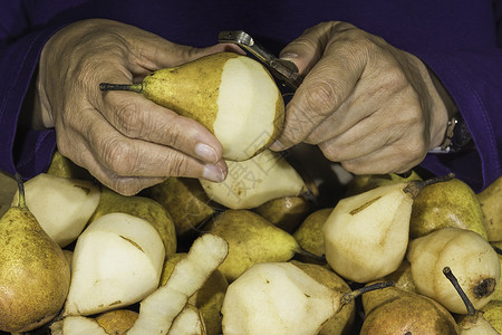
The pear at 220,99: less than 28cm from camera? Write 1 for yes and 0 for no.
0
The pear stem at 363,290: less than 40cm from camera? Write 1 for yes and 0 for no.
0
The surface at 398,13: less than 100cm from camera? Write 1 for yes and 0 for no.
1
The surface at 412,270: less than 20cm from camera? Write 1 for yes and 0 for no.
0
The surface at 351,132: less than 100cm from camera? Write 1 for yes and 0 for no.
1
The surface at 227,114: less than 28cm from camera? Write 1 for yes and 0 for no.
0
